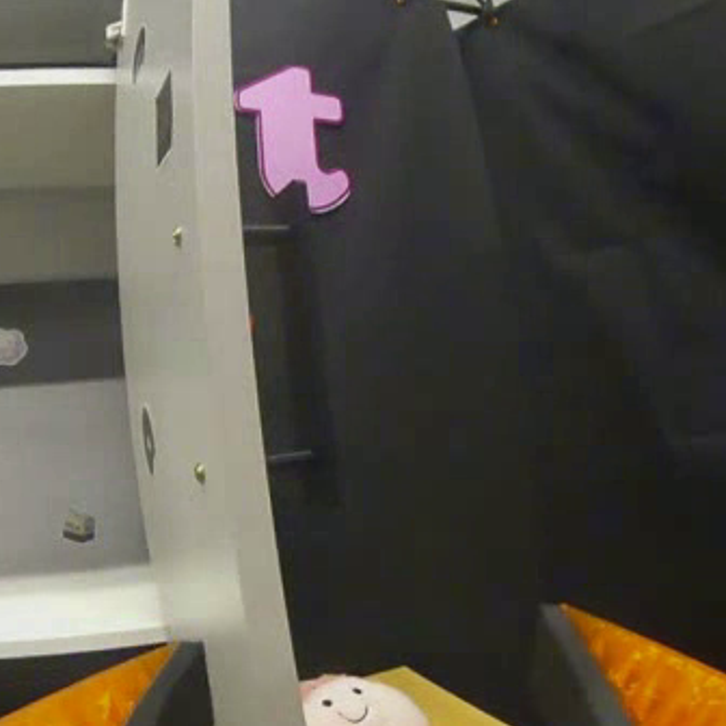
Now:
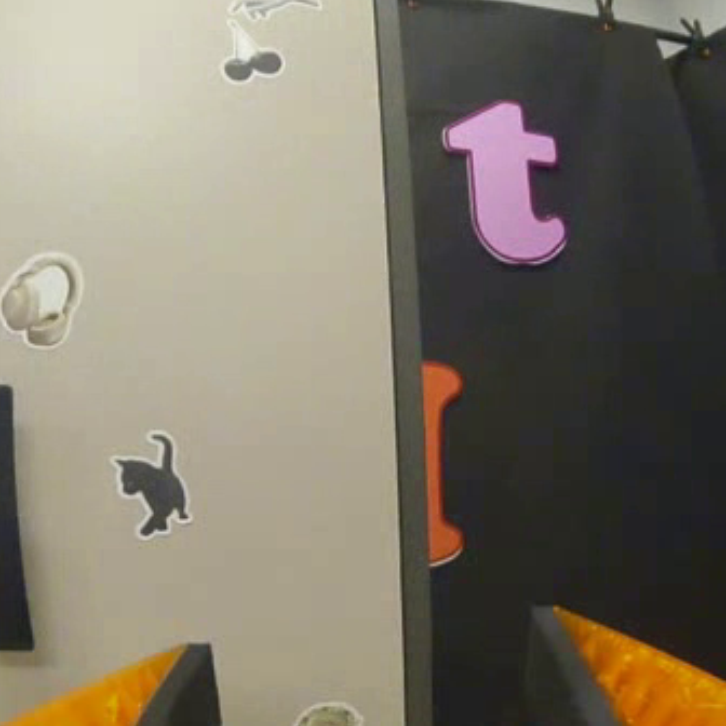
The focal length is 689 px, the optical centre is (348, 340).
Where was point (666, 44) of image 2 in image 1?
[456, 14]
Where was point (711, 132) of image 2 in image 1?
[492, 91]
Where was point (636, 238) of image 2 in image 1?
[418, 187]
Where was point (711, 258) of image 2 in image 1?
[492, 207]
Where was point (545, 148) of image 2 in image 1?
[331, 107]
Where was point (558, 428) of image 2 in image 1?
[347, 365]
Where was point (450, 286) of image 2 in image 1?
hidden
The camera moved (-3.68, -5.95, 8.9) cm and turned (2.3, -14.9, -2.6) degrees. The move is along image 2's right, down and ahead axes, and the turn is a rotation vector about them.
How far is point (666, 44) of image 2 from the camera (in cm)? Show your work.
Same point in image 1: (456, 14)
Lens distortion: too large to triangulate
Depth ≈ 136.4 cm
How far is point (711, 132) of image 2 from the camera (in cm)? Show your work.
Same point in image 1: (492, 91)
Lens distortion: too large to triangulate
Depth ≈ 123.7 cm
